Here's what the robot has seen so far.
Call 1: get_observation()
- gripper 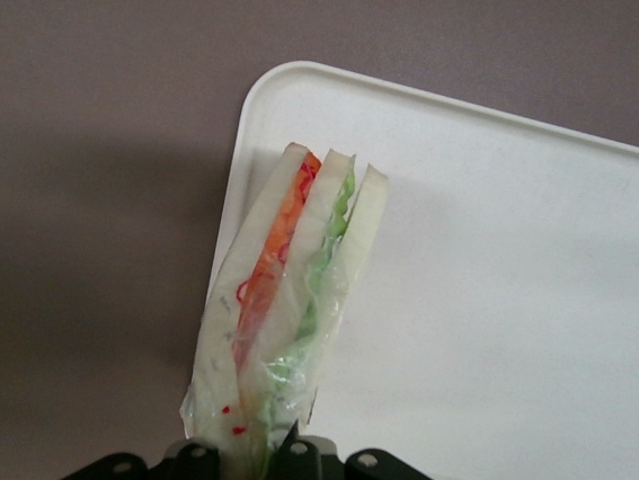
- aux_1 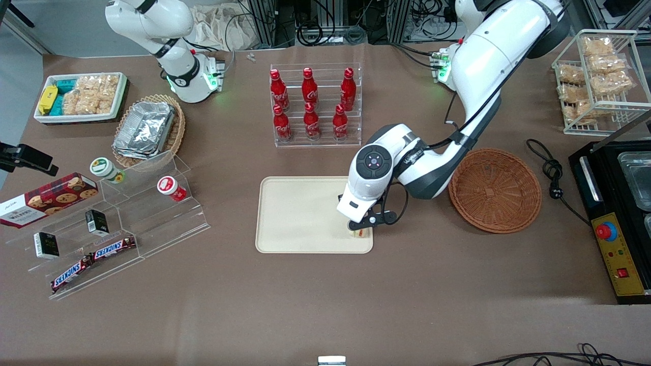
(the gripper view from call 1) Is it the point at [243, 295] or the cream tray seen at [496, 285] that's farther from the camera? cream tray seen at [496, 285]
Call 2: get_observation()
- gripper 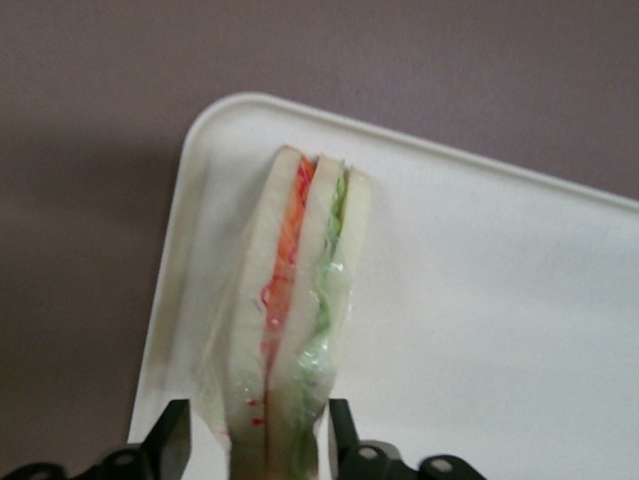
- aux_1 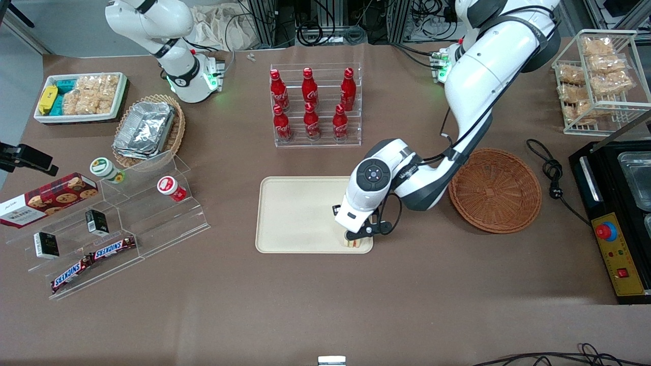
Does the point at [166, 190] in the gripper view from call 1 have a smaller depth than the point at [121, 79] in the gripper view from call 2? nope
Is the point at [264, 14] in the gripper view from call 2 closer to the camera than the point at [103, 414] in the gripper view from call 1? yep
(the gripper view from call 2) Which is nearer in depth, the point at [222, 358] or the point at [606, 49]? point at [222, 358]
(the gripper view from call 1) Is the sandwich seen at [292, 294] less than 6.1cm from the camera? nope
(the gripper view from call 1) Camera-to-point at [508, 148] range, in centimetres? 25.8
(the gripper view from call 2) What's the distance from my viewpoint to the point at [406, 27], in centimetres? 21.7
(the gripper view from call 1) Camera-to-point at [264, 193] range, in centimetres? 15.6
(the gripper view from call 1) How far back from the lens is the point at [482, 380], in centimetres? 28.9
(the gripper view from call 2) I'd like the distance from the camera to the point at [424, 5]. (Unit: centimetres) 21.6
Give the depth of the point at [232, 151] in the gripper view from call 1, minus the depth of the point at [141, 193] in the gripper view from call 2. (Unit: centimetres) 3.3
